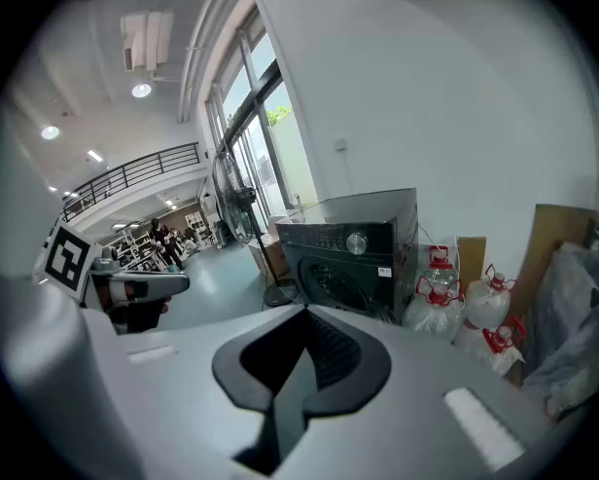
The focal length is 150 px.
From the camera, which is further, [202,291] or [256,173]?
[256,173]

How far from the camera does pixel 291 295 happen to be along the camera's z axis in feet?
4.606

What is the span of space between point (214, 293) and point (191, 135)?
5.151 meters

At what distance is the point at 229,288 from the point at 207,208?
348.0 centimetres

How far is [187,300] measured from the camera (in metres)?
1.923

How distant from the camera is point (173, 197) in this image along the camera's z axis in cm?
463.1

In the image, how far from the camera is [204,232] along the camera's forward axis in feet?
17.142

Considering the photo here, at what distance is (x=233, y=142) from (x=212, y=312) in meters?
3.235

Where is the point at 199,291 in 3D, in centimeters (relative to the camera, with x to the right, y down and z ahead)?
(-162.8, 84.7, 209.4)

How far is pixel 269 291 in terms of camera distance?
1.576m

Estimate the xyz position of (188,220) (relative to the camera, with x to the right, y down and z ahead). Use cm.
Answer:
(-439.6, -73.1, 501.5)

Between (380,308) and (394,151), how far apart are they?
943mm

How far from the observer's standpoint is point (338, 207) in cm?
65.0

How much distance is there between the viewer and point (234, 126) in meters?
2.201

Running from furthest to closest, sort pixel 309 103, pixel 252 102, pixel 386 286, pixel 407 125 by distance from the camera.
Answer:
1. pixel 252 102
2. pixel 309 103
3. pixel 407 125
4. pixel 386 286

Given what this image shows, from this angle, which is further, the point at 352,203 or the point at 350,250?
the point at 352,203

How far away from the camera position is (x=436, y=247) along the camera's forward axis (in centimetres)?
63.0
